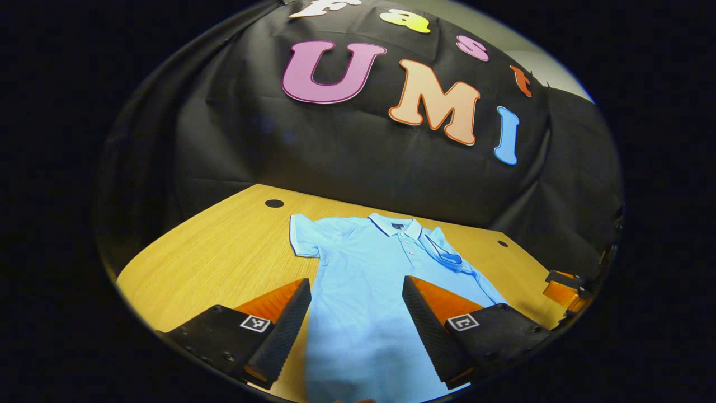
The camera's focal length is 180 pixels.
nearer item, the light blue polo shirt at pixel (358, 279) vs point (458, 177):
the light blue polo shirt at pixel (358, 279)
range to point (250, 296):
7 in
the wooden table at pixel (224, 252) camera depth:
9 in
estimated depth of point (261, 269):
9 in
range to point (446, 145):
20 in
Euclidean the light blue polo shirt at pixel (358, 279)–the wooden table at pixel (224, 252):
9 in
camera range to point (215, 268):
8 in
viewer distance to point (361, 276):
11 in
